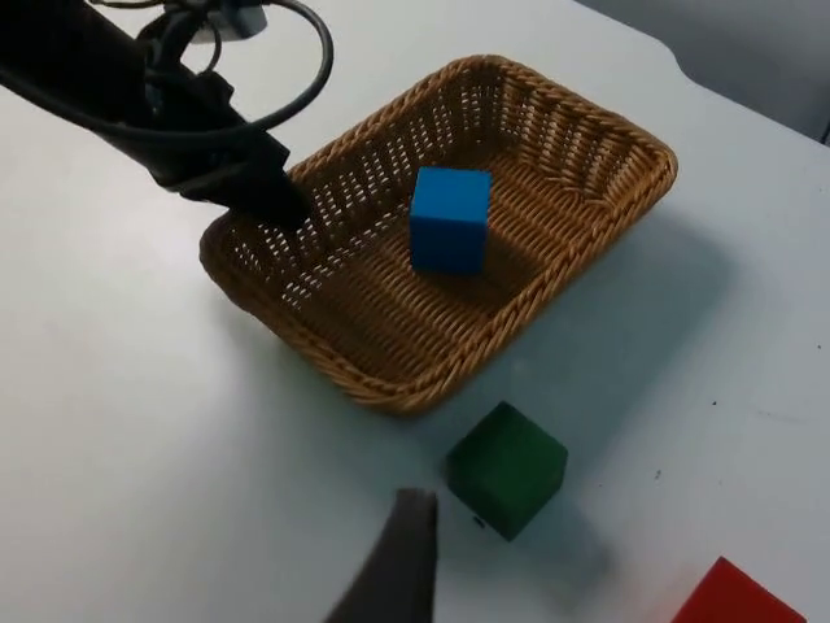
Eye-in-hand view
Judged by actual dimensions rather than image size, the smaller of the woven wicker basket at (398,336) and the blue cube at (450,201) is the blue cube.
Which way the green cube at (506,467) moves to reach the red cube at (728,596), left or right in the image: right.
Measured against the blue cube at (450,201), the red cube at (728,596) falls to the right in the image.
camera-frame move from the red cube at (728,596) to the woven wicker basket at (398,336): 167 millimetres left, 129 millimetres up and 150 millimetres forward
